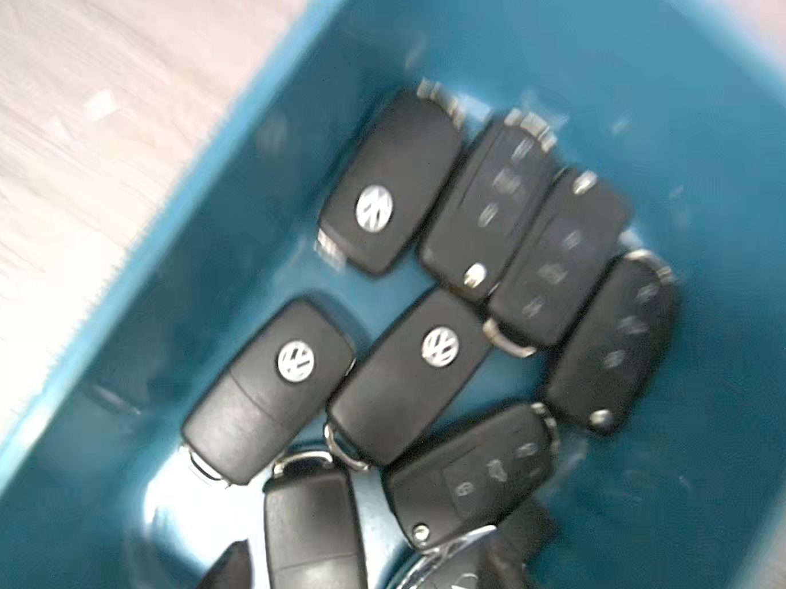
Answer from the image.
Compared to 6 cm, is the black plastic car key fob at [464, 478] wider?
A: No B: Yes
A
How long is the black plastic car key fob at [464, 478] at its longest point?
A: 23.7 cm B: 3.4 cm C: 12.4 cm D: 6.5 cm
D
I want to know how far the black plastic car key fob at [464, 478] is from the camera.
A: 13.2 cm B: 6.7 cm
A
